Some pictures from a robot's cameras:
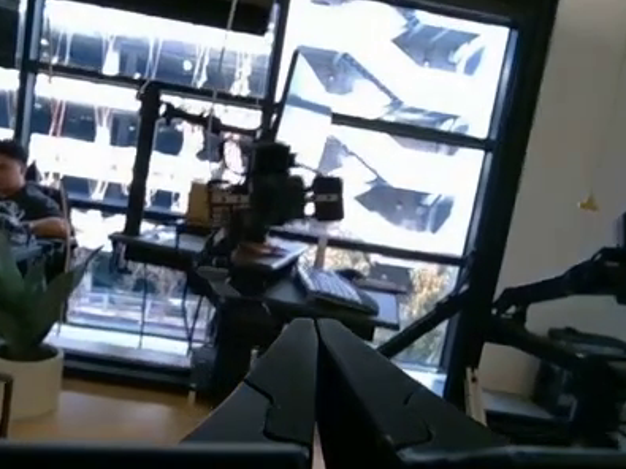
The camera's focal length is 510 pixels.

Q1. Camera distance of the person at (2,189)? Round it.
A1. Around 2.4 m

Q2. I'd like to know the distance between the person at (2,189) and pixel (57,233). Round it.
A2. Around 0.4 m

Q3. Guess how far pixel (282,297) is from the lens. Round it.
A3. Around 1.3 m

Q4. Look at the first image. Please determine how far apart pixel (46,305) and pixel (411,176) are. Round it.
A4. Around 2.9 m

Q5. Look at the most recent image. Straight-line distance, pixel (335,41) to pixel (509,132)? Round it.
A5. Around 2.6 m

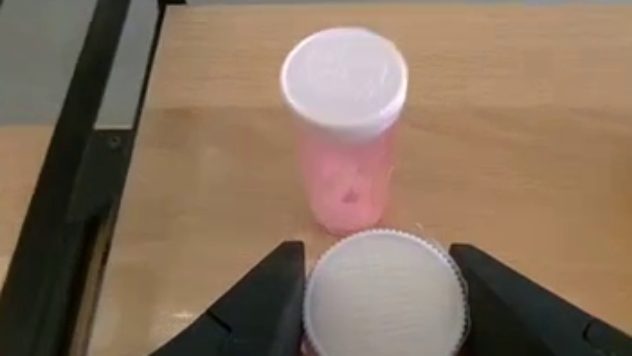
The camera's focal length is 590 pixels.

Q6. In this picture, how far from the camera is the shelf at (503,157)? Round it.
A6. Around 0.2 m

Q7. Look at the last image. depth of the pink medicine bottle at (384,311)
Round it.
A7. Around 0.1 m

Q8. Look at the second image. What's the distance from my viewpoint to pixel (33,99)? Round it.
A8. Around 1.5 m

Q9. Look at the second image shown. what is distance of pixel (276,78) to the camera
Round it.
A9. Around 0.2 m

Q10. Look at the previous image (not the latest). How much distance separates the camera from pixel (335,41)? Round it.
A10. Around 3.2 m

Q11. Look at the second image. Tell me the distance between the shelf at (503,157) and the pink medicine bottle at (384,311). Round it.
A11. Around 0.1 m

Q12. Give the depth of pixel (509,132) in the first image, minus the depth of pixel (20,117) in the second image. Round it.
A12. -0.6 m

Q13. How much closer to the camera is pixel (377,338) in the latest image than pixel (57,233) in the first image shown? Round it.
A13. 2.2 m

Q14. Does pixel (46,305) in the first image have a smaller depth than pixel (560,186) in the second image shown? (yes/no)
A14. No

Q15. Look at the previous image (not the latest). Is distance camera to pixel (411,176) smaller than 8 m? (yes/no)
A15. Yes

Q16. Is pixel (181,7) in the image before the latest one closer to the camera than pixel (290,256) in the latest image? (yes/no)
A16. No

